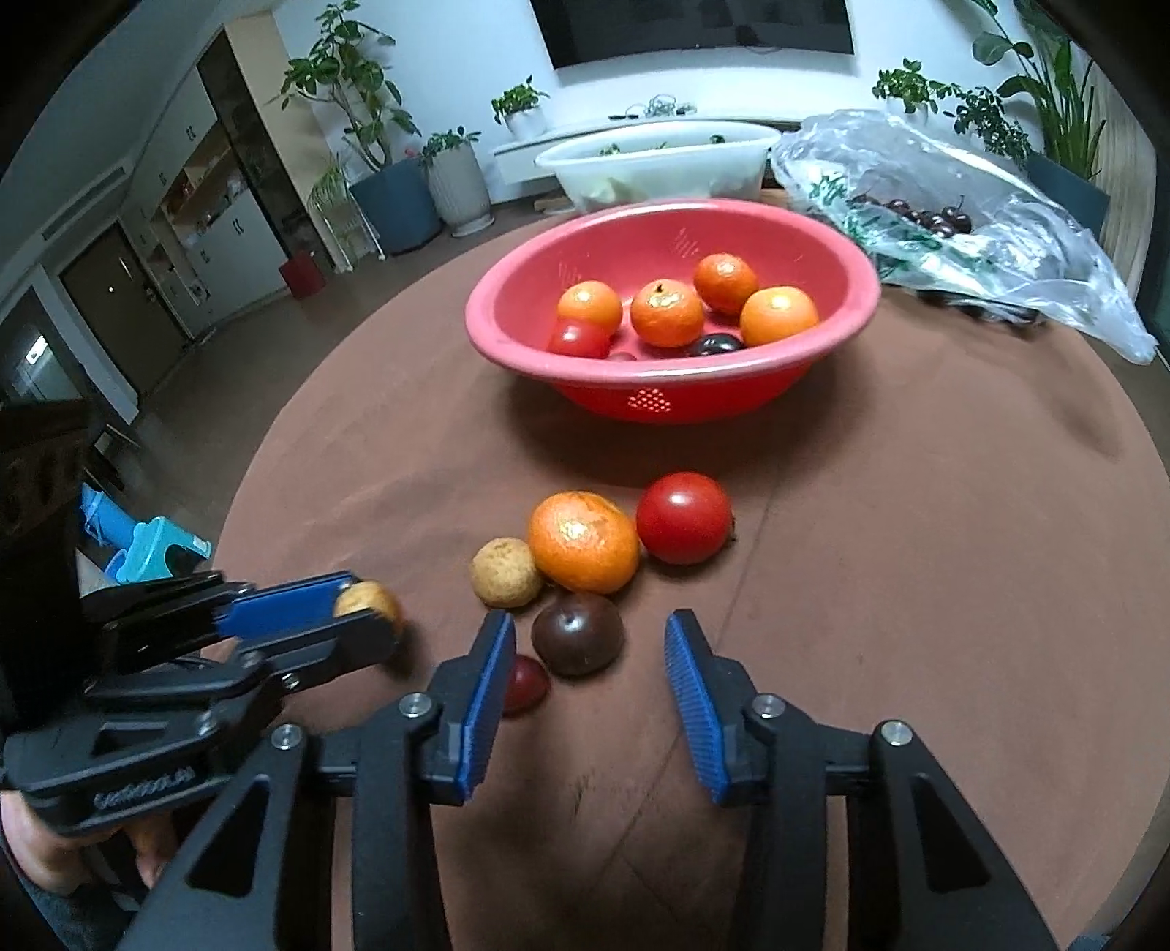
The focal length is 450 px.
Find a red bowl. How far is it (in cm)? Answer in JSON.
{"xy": [512, 344], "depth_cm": 16.0}
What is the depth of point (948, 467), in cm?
14.7
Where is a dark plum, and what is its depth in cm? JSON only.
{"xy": [578, 633], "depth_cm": 12.5}
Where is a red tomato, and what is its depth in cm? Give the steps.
Pixel: (684, 518)
Edges: (637, 530), (731, 508)
Apparent size = sqrt((731 - 637)**2 + (530 - 508)**2) = 97 px
Physical size ~ 3.1 cm
Distance = focal length * physical size / apparent size = 450 * 3.1 / 97 = 14.4 cm
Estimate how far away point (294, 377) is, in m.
1.539
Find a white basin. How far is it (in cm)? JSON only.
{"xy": [659, 165], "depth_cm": 25.8}
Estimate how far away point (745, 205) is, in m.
0.214
